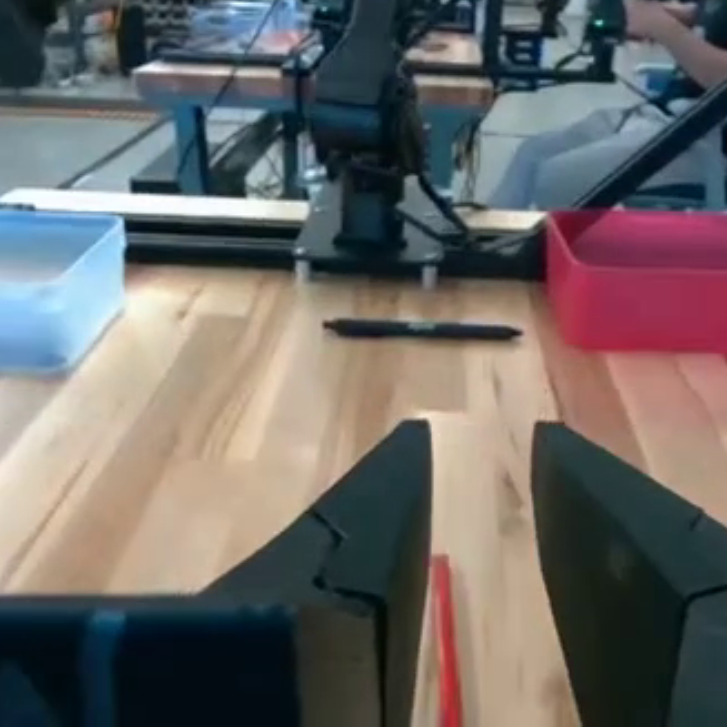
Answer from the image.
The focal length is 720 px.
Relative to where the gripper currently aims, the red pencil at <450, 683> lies 0.002 metres to the left and 0.171 metres down.
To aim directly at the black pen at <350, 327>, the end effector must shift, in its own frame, down.
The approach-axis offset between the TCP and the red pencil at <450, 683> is 0.123 metres.
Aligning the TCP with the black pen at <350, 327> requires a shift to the left.
